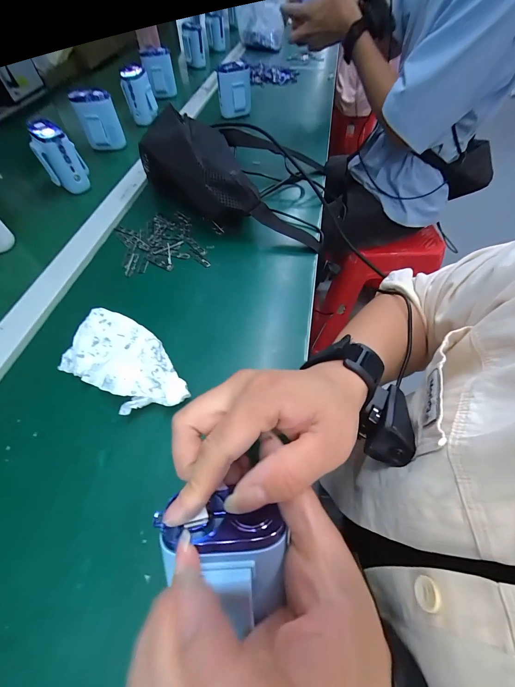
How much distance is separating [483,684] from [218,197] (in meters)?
0.43

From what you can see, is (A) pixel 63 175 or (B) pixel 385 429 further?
(A) pixel 63 175

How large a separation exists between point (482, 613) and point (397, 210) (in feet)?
2.53

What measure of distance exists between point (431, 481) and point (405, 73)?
66.4 cm

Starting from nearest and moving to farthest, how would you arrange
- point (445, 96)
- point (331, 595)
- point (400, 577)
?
point (331, 595) → point (400, 577) → point (445, 96)

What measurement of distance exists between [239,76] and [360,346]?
0.66 meters

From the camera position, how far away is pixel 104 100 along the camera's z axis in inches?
19.07

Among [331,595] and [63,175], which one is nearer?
[331,595]

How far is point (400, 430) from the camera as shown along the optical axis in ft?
0.64

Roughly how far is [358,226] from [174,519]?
80.4cm

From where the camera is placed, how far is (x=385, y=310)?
292 millimetres

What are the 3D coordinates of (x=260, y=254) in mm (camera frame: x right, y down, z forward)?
(4, -122, 377)

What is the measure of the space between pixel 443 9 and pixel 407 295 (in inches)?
20.17

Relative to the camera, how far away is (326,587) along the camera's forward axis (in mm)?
112

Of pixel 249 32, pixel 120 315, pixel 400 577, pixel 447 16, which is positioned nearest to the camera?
pixel 400 577

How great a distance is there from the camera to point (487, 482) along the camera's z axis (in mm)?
148

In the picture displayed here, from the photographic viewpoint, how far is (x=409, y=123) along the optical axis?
0.51 metres

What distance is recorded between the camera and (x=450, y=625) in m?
0.14

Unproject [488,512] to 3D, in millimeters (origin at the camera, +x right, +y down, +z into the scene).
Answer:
(123, 90, 147)

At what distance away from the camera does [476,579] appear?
0.452 ft

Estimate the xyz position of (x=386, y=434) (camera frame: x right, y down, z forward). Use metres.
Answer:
(0.090, 0.064, 0.193)

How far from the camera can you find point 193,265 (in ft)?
1.18

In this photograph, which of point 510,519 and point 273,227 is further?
point 273,227
